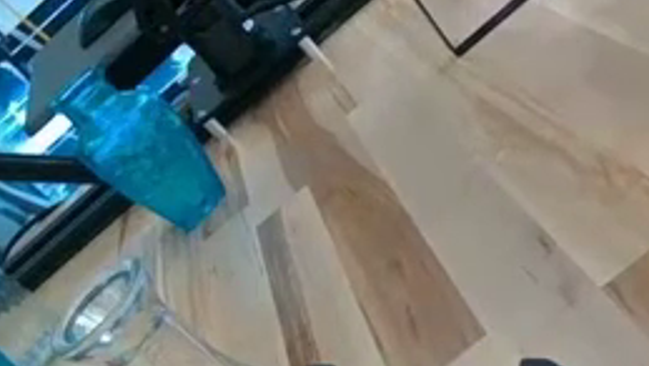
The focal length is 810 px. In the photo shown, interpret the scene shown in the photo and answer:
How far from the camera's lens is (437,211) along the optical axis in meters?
0.403

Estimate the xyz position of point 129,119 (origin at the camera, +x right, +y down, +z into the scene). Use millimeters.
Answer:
(-134, -43, 570)

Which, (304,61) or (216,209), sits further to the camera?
(304,61)

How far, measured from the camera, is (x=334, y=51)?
2.261 feet

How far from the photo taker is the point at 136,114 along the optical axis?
57.2 cm

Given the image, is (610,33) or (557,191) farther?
(610,33)

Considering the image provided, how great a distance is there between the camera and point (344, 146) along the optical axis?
0.535 meters

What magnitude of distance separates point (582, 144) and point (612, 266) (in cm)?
8.5

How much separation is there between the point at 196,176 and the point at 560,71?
0.930 ft

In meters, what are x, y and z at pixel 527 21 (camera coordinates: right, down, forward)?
(0.122, -0.095, 0.491)

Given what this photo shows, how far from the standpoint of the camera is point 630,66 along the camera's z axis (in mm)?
385

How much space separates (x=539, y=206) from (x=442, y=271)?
0.052 meters

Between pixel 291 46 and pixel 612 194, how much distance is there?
431 mm

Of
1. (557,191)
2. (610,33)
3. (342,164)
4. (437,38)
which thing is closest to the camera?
(557,191)

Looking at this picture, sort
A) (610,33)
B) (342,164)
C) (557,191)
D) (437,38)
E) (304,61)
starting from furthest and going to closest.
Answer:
(304,61)
(437,38)
(342,164)
(610,33)
(557,191)

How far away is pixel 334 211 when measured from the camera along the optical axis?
0.475 m

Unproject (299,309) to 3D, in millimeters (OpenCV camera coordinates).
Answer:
(-13, 67, 424)

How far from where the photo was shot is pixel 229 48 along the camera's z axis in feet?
2.358

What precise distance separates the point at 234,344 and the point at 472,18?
267 millimetres

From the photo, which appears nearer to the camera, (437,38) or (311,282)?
(311,282)

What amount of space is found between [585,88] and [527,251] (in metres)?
0.105

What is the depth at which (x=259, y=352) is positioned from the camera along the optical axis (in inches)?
16.43

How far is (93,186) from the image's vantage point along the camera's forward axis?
0.805 m
